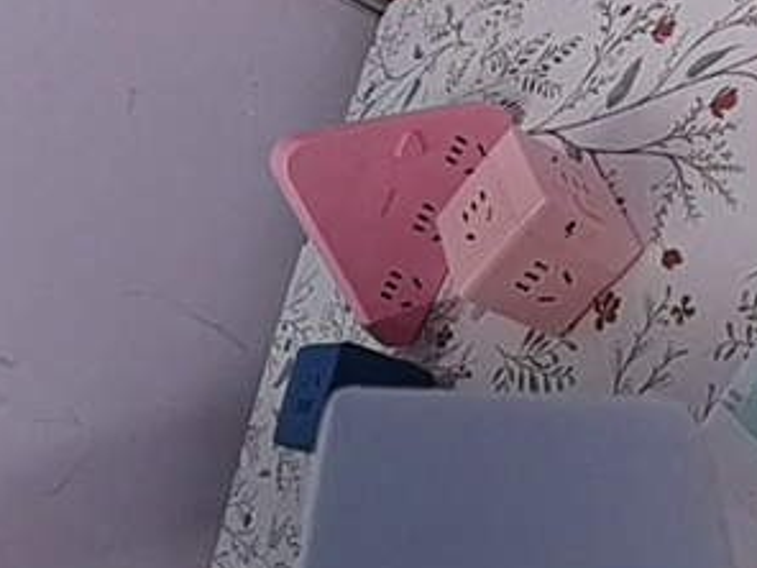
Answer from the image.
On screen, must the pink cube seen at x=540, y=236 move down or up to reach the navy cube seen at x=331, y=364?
down
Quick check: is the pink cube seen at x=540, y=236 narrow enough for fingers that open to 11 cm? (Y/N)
Y
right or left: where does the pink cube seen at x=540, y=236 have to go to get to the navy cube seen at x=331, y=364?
left
